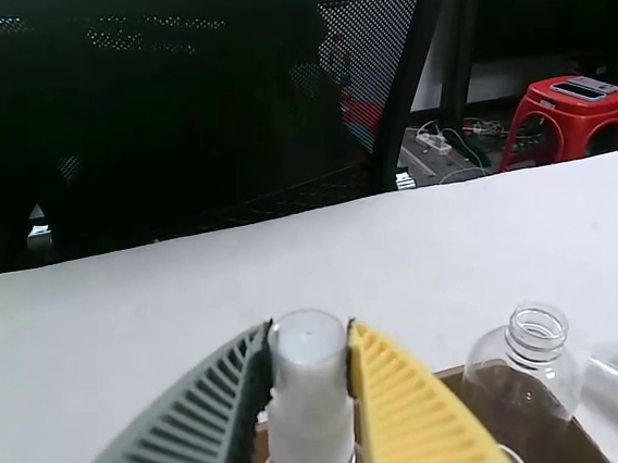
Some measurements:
**Question:** Range to the red stool @ (568,105)? Report lengths in millimeters. Digits only.
**Answer:** 1324

**Question:** How much distance separates the camera from the point at (412,48)? Report lengths in millimeters. Digits only.
**Answer:** 479

**Question:** Which one is closer up, the point at (394,132) or the point at (504,337)?
**Answer:** point at (504,337)

